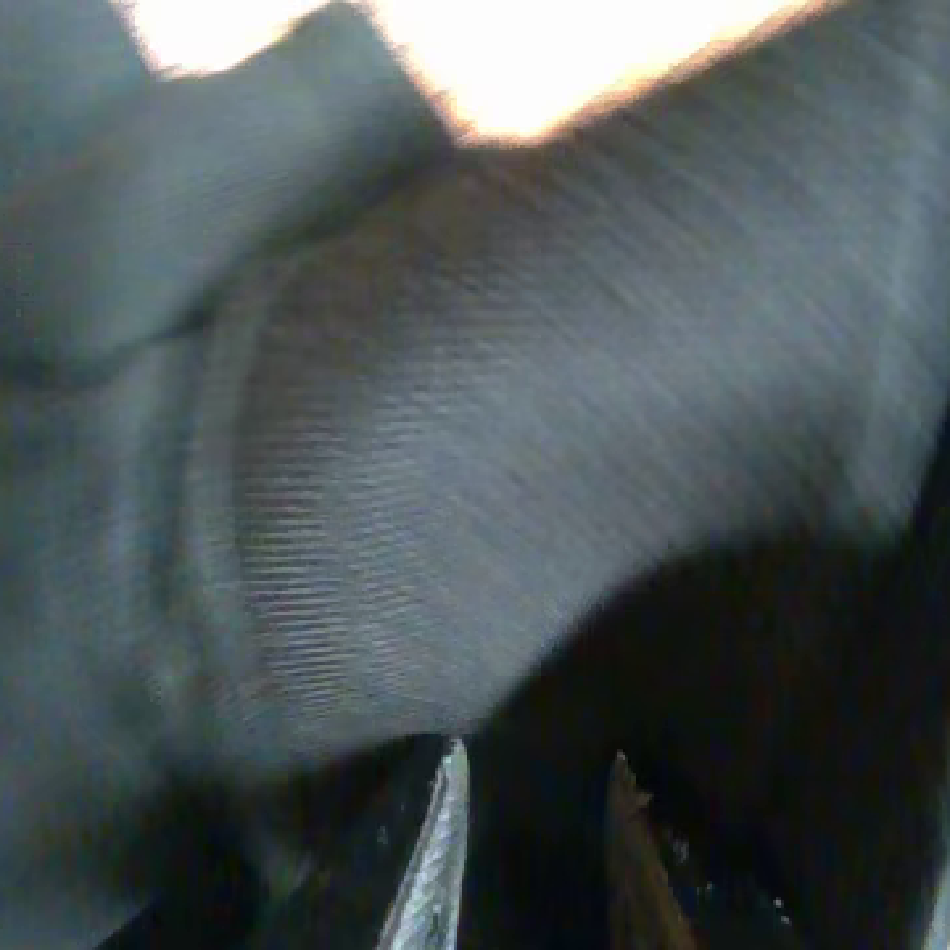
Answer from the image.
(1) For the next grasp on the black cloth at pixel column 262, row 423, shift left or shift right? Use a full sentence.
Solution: The black cloth at pixel column 262, row 423 lies to the gripper's left.
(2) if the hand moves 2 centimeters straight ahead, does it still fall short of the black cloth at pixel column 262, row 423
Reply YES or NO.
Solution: YES
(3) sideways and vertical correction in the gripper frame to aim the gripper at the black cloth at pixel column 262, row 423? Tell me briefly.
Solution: Go 3.9 centimeters left and 2.5 centimeters up.
